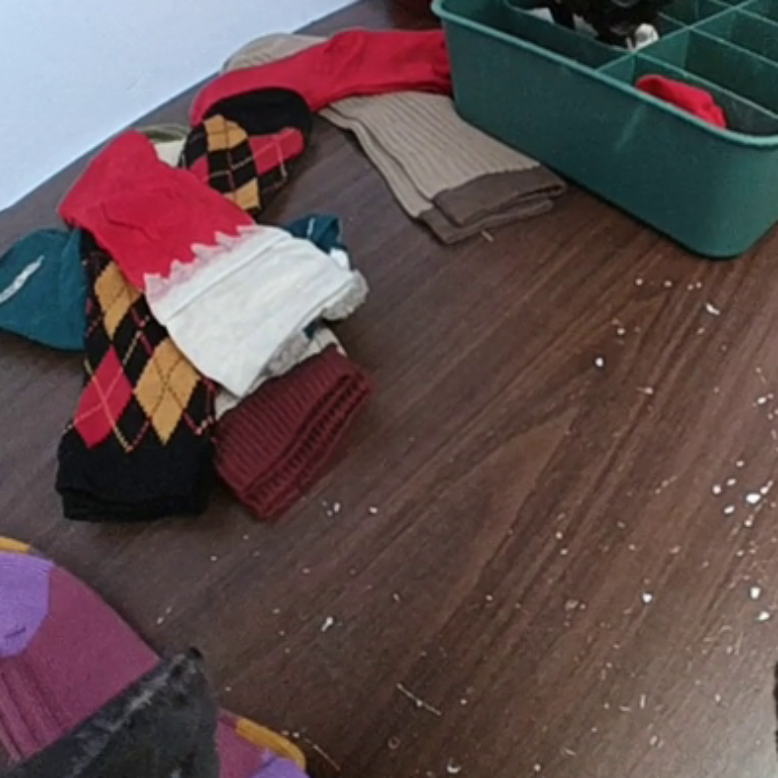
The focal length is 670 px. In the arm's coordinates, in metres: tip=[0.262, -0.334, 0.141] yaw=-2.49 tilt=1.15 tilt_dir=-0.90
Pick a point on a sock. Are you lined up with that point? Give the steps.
Sock: at (280, 440)
Spot straight below the gripper: (515, 767)
Gap right in the picture ~ -0.093 m
Gap up in the picture ~ 0.120 m
Picture right, in the arm's axes = (cos(yaw), sin(yaw)) = (cos(-2.49), sin(-2.49)) = (-0.795, -0.606)
Picture up, in the arm's axes = (-sin(yaw), cos(yaw)) = (0.606, -0.795)
Move = gap right * picture right + gap up * picture up = -0.093 * (-0.795, -0.606) + 0.120 * (0.606, -0.795) = (0.147, -0.039) m
Target = tip + move = (0.262, -0.334) + (0.147, -0.039) = (0.409, -0.373) m
Length of the move = sqrt(0.147**2 + (-0.039)**2) = 0.152 m
Lined up (within 0.02 m)? 0.152 >= 0.02, so no
